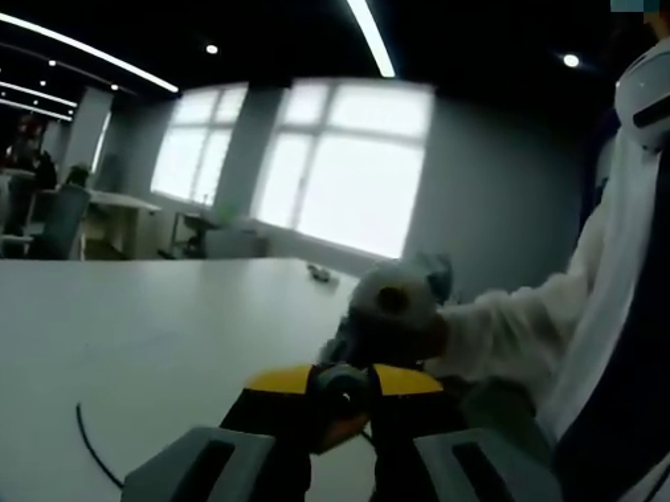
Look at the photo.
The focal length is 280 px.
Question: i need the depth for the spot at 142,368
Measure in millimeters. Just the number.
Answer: 434

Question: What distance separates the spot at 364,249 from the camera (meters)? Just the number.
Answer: 2.605

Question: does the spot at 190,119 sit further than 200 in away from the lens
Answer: no

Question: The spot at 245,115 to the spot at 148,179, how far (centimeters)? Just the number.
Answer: 212.9

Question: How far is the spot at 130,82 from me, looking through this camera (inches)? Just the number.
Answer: 136.0

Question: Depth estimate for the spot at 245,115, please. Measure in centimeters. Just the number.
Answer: 305.7

